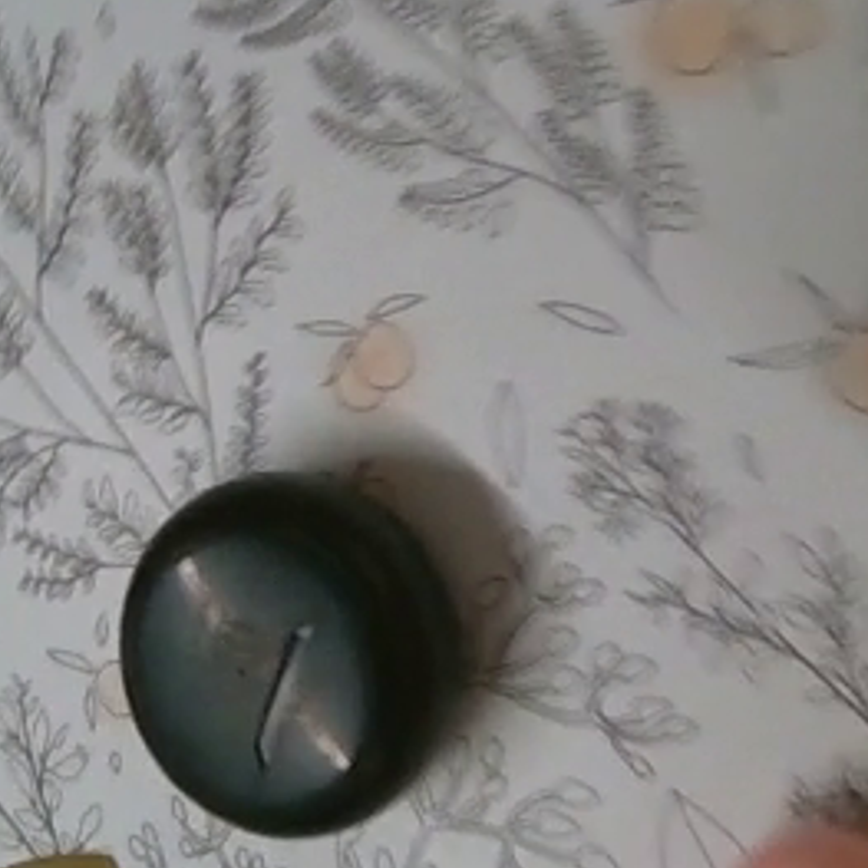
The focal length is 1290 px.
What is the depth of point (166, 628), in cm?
17.3
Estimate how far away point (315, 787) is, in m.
0.167
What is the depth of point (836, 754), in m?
0.161
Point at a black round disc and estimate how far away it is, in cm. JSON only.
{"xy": [292, 635], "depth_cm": 16.6}
